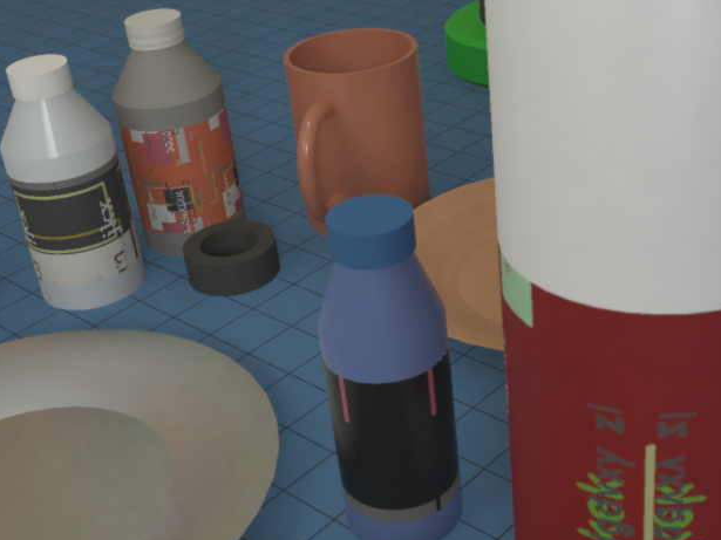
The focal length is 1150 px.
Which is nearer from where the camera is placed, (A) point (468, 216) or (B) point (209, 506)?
(B) point (209, 506)

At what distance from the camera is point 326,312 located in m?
0.400

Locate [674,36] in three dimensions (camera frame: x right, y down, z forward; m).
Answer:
(0.067, -0.050, 0.243)

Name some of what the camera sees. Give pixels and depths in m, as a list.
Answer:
- bottle (388, 378): 0.395 m
- mug (356, 118): 0.615 m

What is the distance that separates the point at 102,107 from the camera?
87.9cm

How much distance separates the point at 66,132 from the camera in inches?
22.74

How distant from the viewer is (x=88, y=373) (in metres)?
0.547

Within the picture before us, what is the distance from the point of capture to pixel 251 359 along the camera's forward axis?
56.1 cm

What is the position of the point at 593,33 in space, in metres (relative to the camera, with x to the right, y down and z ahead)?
(0.051, -0.052, 0.249)

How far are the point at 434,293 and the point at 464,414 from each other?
118 mm

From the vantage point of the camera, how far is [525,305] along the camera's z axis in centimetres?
30.5

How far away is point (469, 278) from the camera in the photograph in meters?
0.596

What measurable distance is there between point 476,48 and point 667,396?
1.834 feet

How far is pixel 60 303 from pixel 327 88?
184mm

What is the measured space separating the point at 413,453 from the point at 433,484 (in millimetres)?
19

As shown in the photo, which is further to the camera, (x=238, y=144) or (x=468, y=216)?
(x=238, y=144)

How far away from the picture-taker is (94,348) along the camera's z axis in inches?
22.01
